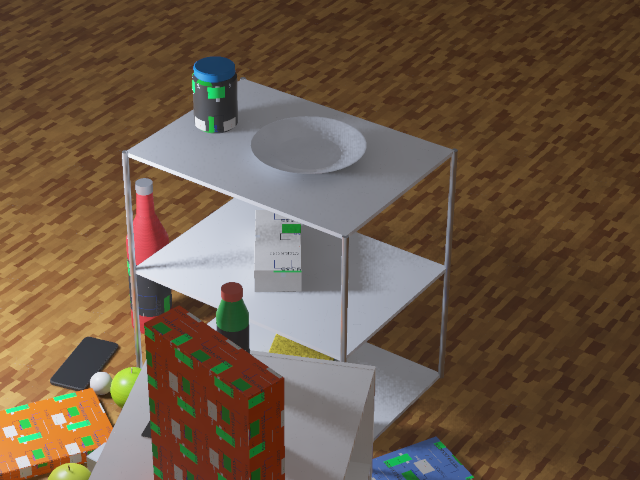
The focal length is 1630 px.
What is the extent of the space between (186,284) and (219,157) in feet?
0.77

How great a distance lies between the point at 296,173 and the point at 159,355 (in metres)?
0.68

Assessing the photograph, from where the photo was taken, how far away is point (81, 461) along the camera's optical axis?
8.742 feet

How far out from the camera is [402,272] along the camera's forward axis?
8.943 feet

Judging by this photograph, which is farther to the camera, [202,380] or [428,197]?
[428,197]

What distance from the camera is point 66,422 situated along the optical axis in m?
2.72

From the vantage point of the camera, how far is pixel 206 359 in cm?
187.7

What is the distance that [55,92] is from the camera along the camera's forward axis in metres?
3.75

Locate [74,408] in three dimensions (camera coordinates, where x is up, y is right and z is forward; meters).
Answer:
(-0.285, -0.415, 2.749)

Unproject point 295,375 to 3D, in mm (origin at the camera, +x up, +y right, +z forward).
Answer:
(-191, -34, 2288)

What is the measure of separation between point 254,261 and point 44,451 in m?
0.46

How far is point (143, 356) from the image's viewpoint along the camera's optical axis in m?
2.91

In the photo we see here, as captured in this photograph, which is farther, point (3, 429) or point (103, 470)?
point (3, 429)

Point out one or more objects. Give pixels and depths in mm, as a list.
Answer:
- jar (215, 94): 2611 mm
- phone (84, 363): 2880 mm

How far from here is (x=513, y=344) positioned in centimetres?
294.9

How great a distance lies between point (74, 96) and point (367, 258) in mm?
1221

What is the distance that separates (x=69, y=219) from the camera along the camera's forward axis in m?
3.29
